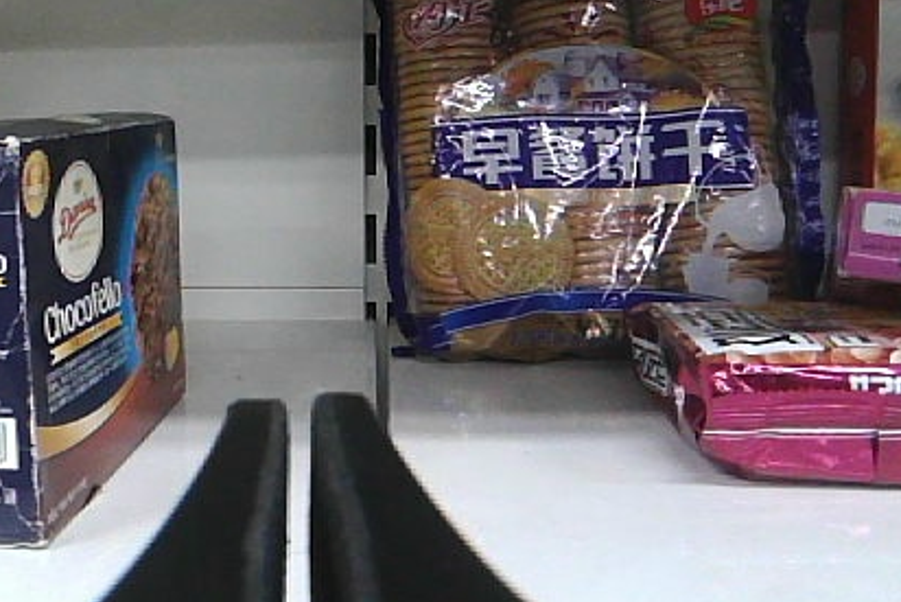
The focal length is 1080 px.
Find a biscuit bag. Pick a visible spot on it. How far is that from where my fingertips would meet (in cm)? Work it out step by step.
Where the fingertips would meet: at (292, 481), depth ≈ 12.0 cm
Biscuit bag: at (582, 152), depth ≈ 48.5 cm
Ahead = object depth − fingertip depth = 48.5 − 12.0 = 36.5 cm
Right of the fingertips ≈ 13.0 cm
Down from the fingertips ≈ -5.6 cm
Straight-line distance = √(ahead² + right² + down²) = √(36.5² + 13.0² + (-5.6)²) = 39.1 cm
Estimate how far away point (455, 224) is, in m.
0.492
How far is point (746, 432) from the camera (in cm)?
32.9
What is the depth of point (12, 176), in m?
0.305
